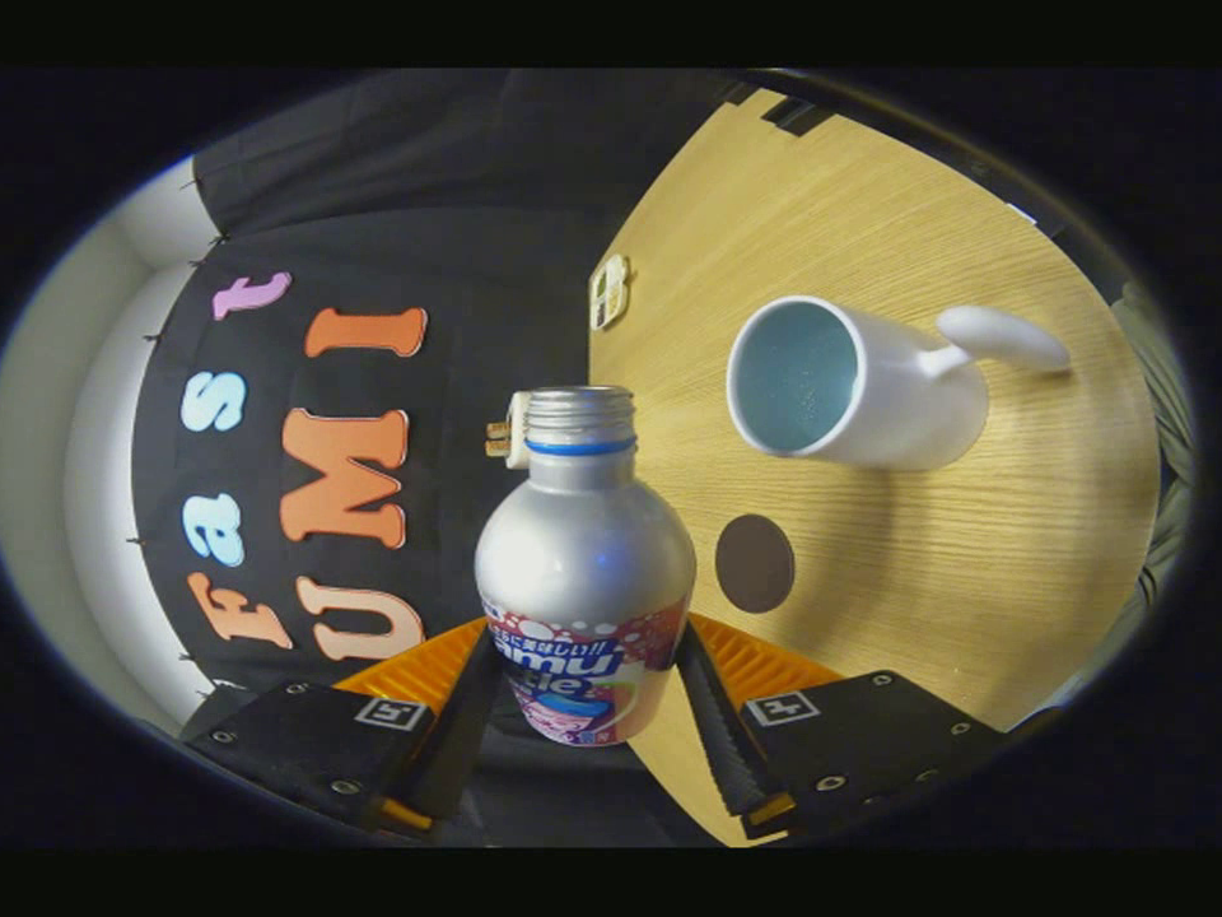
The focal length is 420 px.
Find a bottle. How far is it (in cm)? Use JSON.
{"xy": [582, 573], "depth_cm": 9.5}
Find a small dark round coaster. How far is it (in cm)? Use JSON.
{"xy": [754, 563], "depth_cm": 23.2}
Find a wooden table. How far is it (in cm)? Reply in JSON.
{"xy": [894, 535], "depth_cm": 13.6}
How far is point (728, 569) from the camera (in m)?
0.258
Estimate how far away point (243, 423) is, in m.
0.618
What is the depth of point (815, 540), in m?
0.184
